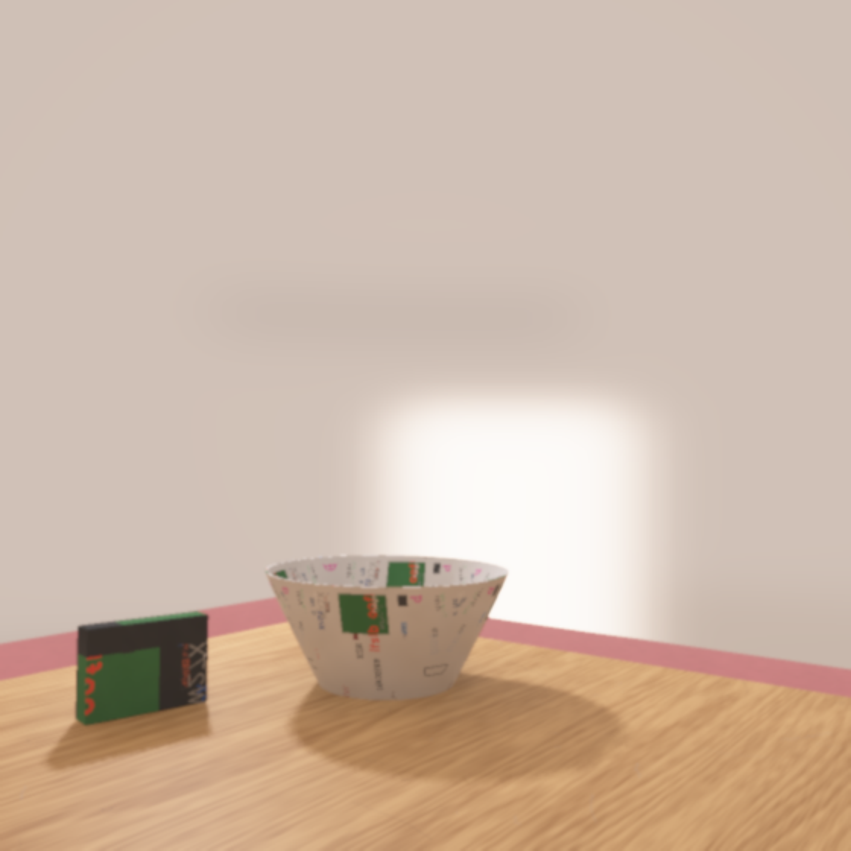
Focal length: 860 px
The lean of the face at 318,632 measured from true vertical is 26 deg.
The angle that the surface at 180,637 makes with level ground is 90 deg.
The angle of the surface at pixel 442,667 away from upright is 27 deg.
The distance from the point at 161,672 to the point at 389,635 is 5 inches.
